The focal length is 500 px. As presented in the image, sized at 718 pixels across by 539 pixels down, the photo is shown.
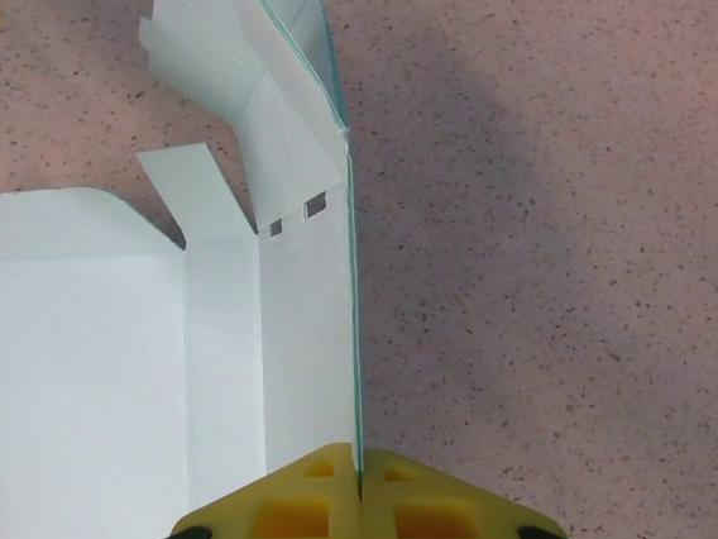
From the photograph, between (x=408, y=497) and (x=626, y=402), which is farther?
(x=626, y=402)

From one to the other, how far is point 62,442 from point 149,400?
0.044 meters

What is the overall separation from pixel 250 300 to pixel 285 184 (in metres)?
0.082

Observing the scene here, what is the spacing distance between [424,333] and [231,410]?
12.2 centimetres

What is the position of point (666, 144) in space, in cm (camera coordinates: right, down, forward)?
(21.2, -8.6, 34.2)

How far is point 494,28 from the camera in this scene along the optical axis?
350 millimetres

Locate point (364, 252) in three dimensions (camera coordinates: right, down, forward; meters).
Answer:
(0.003, -0.010, 0.300)

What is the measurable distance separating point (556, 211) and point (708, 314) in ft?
0.383

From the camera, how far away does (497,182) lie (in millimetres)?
321

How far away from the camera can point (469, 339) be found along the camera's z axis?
293 mm

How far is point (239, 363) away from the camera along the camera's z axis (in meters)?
0.223

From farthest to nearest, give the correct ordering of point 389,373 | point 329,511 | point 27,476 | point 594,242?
point 594,242 → point 389,373 → point 27,476 → point 329,511

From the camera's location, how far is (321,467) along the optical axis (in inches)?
3.17

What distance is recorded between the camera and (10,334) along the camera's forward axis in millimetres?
231

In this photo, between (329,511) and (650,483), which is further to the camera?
(650,483)

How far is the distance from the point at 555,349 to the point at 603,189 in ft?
0.375

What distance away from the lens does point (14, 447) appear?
0.221 m

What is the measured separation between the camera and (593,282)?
31.1cm

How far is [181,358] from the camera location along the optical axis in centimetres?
22.7

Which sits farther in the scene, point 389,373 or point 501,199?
point 501,199

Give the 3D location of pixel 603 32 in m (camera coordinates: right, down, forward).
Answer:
(0.176, -0.170, 0.360)

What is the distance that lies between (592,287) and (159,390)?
0.842 ft

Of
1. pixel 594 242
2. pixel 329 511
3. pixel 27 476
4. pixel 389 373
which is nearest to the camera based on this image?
pixel 329 511
